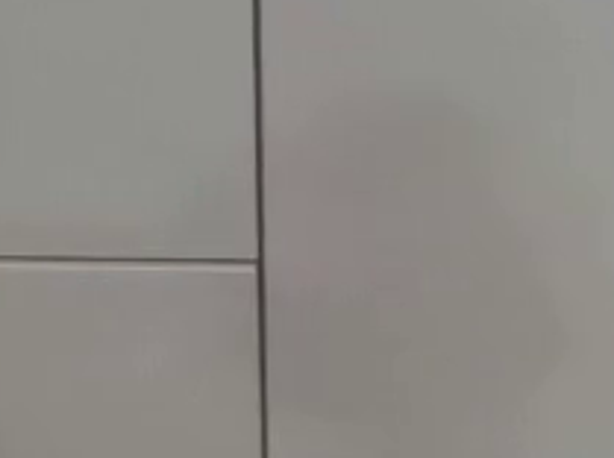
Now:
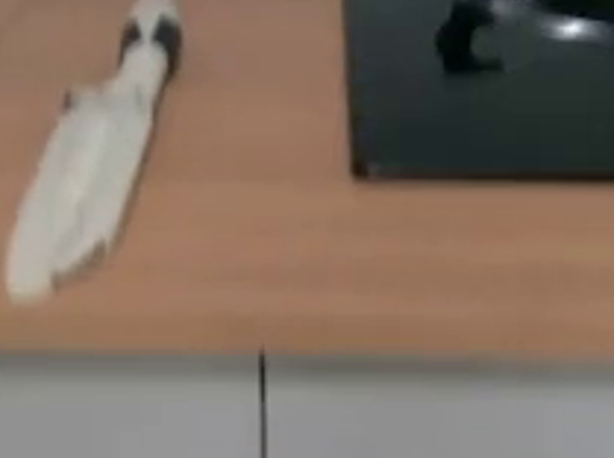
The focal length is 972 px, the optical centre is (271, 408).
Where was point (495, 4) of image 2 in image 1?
out of view
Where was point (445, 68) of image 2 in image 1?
out of view
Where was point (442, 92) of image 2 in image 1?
out of view
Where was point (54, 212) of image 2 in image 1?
out of view
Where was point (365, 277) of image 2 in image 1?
out of view
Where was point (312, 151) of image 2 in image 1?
out of view
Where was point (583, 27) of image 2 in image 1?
out of view
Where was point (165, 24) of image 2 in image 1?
out of view
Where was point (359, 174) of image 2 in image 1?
out of view
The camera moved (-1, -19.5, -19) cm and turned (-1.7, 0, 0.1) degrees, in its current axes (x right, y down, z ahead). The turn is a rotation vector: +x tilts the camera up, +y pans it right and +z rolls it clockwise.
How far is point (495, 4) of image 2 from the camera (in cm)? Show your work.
Same point in image 1: out of view, so can't triangulate
Depth by eye ≈ 56.2 cm
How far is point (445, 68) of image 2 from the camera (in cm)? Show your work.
Same point in image 1: out of view, so can't triangulate
Depth by eye ≈ 50.3 cm
